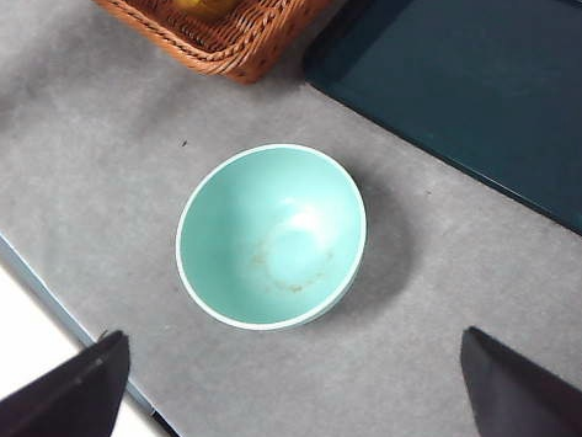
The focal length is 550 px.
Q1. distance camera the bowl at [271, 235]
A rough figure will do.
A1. approx. 39 cm

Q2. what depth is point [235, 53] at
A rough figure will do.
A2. approx. 39 cm

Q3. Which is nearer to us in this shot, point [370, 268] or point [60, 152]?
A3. point [370, 268]

